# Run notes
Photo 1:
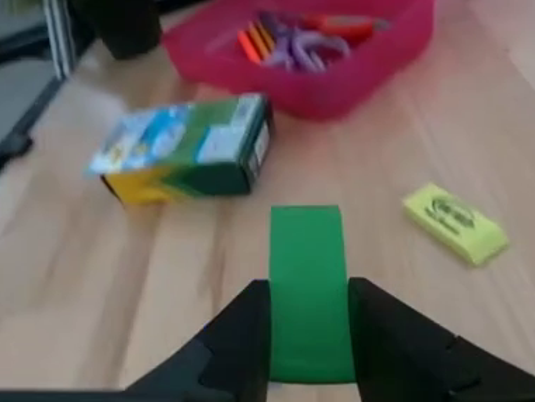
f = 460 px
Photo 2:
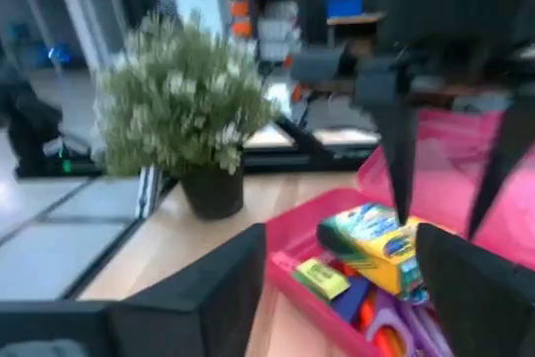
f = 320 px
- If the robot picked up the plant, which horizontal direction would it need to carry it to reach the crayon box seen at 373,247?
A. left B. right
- B
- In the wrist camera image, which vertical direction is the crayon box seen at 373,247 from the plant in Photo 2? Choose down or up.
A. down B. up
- A
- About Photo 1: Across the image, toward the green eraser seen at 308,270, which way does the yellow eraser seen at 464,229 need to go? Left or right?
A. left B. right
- A
